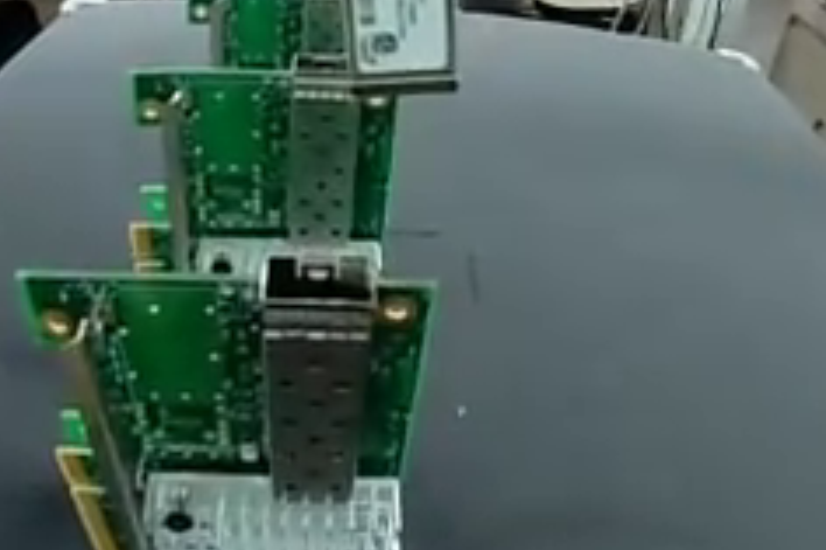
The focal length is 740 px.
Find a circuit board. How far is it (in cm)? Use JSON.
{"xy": [236, 124], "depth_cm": 17.0}
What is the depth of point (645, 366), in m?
0.321
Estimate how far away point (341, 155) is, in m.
0.170
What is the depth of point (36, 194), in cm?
38.3
